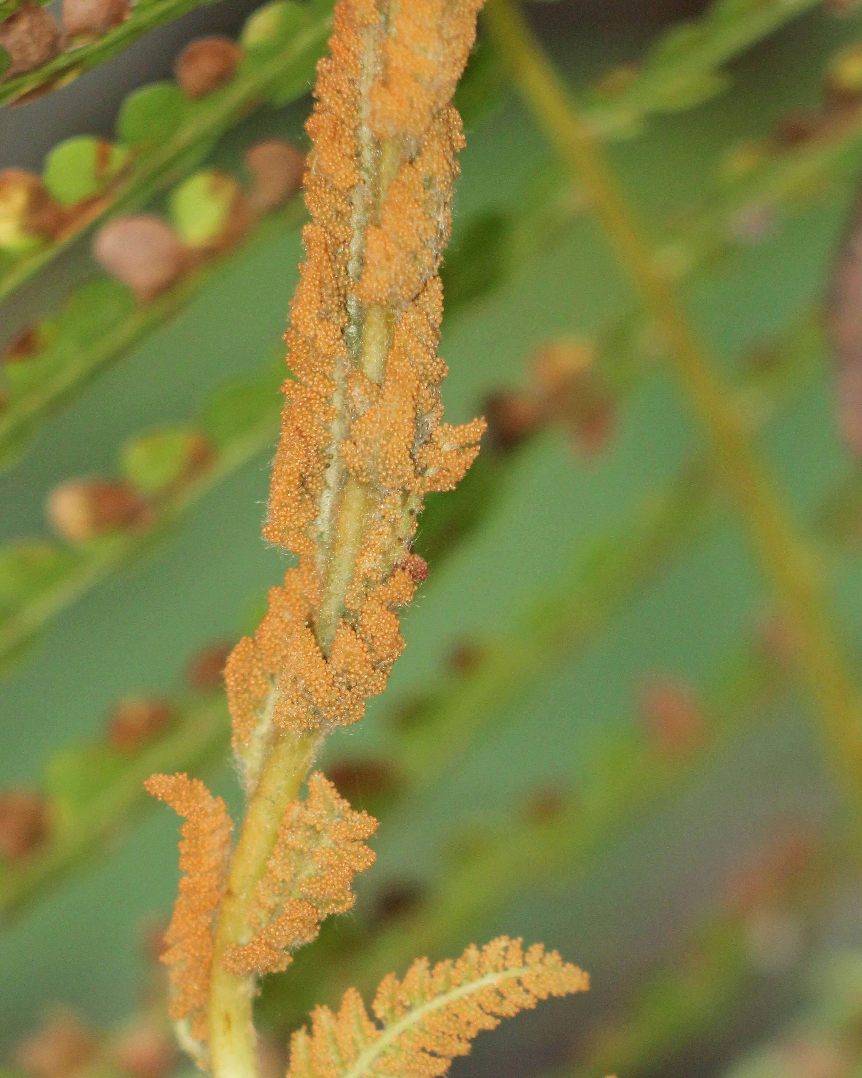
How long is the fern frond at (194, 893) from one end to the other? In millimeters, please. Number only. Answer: 18
